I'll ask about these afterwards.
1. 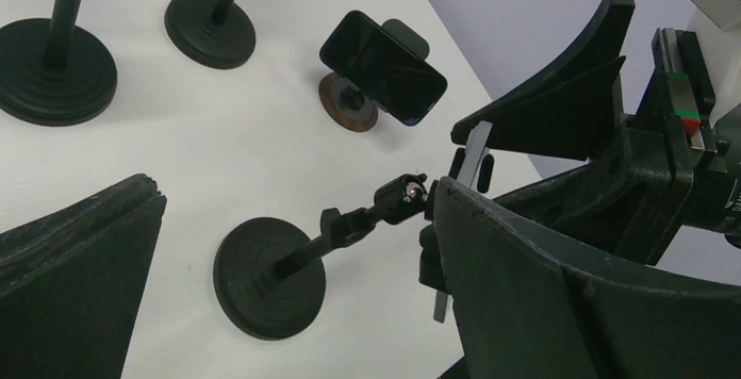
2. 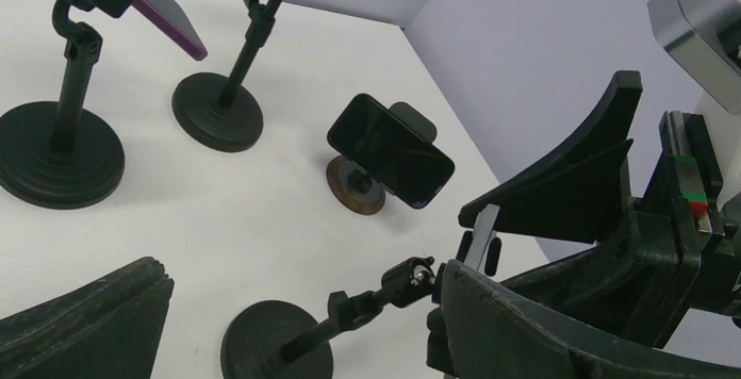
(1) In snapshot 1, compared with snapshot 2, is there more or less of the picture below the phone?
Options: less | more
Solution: more
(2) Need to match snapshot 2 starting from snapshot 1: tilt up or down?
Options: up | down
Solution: up
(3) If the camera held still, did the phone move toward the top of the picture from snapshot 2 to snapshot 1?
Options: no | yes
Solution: yes
